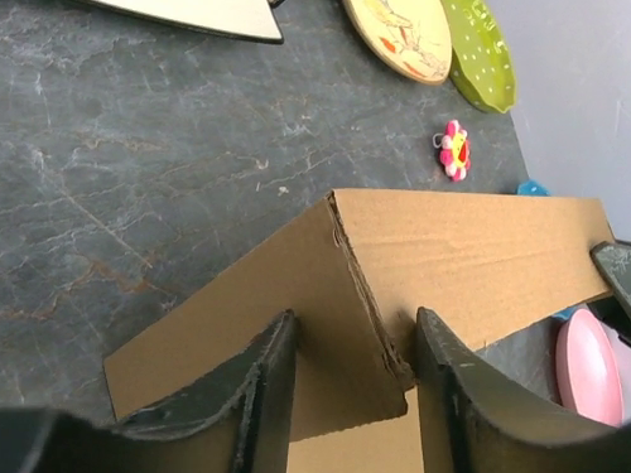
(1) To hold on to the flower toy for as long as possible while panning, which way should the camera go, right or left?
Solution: right
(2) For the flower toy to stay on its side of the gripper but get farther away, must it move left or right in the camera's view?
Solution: right
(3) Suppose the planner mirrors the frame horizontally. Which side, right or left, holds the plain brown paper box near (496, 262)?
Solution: left
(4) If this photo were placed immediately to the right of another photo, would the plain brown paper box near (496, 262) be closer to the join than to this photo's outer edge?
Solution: no
